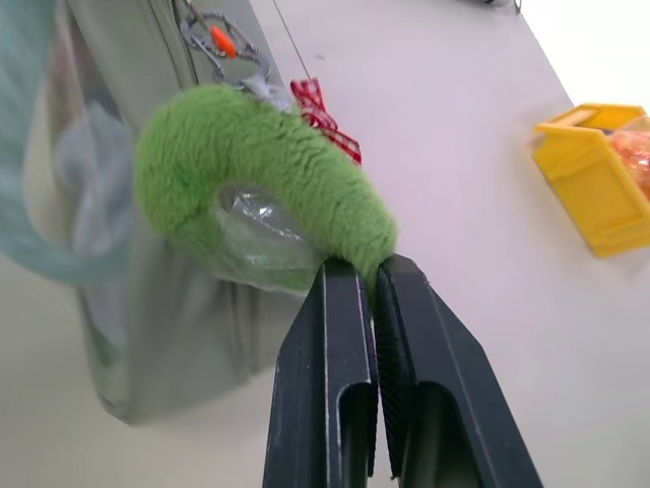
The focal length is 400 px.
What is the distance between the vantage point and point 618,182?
418 mm

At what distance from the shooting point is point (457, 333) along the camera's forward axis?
0.219ft

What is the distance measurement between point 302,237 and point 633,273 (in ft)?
1.883

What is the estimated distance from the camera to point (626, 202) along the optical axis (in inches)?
16.53

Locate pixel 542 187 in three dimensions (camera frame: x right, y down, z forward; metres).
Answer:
(0.274, -0.069, 0.487)

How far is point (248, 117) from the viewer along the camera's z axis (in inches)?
3.58

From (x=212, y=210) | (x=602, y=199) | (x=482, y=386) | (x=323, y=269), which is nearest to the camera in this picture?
(x=482, y=386)

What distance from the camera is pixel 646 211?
41.0 centimetres

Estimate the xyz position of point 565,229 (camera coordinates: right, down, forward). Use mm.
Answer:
(295, -18, 476)

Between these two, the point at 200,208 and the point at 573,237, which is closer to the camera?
the point at 200,208

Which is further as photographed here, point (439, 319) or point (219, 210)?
point (219, 210)

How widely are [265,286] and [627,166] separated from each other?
0.463 m

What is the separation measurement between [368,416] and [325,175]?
0.159 ft

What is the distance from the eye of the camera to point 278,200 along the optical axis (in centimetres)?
9.4

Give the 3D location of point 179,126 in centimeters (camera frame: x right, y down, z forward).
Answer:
(-3.2, -2.7, 9.2)

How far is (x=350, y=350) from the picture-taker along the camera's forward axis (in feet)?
0.207

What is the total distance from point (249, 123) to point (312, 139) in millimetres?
15

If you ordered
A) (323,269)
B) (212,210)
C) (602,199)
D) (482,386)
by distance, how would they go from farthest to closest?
(602,199) → (212,210) → (323,269) → (482,386)

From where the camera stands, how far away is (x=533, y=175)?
0.488m

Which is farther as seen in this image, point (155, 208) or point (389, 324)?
point (155, 208)

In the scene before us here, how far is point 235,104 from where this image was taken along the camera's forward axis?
9.2 centimetres

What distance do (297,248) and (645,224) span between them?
0.459 meters
